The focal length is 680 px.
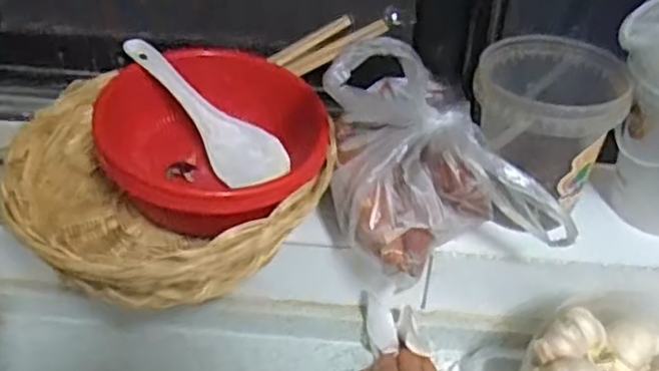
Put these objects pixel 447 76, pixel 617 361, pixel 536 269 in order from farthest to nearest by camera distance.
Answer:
1. pixel 447 76
2. pixel 536 269
3. pixel 617 361

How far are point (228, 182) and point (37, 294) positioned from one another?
0.236m

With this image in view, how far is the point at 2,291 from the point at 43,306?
41mm

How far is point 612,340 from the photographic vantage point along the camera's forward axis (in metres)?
0.541

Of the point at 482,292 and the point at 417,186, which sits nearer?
the point at 417,186

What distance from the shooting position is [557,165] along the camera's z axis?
544 mm

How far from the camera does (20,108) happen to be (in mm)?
725

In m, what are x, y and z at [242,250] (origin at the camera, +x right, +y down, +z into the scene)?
(-0.060, 0.045, 0.473)

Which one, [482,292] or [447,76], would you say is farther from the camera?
[447,76]

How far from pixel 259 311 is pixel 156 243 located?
0.118m

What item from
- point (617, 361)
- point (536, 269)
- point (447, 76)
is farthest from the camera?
point (447, 76)

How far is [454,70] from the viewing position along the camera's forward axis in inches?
26.25

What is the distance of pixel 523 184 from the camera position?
46.7 cm

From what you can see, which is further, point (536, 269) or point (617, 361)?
point (536, 269)

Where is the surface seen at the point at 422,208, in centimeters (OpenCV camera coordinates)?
(7.2, 1.7, 52.9)

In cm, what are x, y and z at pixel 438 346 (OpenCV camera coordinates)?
(9.8, 14.5, 61.6)

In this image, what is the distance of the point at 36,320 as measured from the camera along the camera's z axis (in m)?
0.632

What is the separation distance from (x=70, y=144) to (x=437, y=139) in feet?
1.054

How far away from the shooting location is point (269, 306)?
612 mm

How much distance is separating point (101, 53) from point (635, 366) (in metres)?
0.571

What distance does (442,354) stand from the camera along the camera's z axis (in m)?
0.617

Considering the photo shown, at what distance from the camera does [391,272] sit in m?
0.535

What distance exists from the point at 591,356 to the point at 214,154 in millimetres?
335
